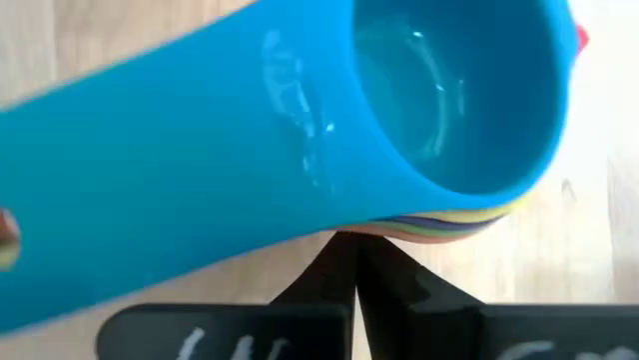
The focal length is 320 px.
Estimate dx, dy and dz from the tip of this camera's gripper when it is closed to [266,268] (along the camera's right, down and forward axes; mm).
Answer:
(-30, 12, 4)

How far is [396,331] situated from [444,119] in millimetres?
62

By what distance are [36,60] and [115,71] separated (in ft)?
0.224

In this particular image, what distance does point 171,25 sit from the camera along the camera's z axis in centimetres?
10.5

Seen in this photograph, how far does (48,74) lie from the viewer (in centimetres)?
9.2

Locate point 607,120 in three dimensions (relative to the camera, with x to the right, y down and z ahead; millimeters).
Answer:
(183, -39, 204)

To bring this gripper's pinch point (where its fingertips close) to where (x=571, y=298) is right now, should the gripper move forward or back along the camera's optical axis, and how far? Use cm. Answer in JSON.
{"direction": "forward", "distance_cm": 7.0}

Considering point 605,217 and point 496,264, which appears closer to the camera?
point 496,264

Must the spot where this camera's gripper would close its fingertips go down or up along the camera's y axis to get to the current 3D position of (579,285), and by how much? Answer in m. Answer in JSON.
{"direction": "down", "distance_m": 0.040}

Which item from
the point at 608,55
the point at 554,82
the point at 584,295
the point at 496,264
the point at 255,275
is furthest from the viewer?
the point at 608,55

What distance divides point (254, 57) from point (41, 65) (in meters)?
0.081

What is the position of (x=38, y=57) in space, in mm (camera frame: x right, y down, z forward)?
(-80, -35, 91)

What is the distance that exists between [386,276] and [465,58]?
6.4 cm

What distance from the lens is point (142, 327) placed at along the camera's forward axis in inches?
1.42

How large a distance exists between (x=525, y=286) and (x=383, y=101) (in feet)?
0.441

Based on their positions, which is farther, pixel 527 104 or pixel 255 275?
pixel 255 275

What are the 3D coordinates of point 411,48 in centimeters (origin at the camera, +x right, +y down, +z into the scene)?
(2.7, -3.9, 9.4)

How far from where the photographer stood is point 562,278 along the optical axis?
17.7 centimetres

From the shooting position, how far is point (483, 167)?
84mm

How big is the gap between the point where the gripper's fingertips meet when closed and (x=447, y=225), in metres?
0.043

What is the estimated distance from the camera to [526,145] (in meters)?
0.079

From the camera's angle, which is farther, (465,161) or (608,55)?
(608,55)

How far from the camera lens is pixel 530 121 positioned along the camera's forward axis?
0.081 meters

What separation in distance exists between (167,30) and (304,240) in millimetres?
85

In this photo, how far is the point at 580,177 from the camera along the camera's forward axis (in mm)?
189

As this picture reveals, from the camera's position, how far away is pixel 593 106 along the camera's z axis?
19.8 cm

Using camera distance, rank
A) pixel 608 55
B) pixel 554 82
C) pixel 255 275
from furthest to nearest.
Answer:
pixel 608 55 → pixel 255 275 → pixel 554 82
